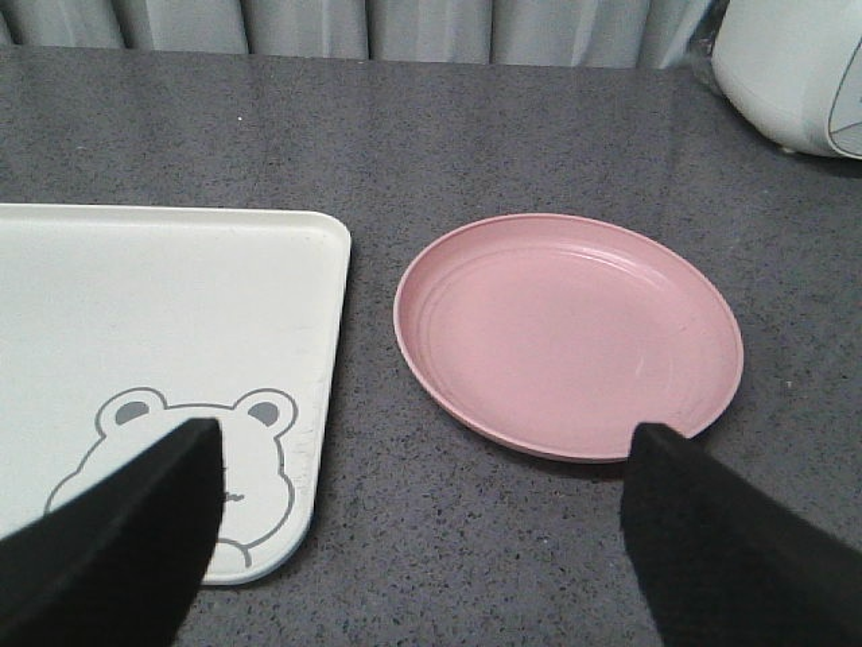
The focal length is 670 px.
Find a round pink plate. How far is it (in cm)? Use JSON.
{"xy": [558, 330], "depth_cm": 41.2}
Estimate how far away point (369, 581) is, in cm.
30.3
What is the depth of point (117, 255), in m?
0.455
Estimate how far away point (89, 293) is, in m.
0.428
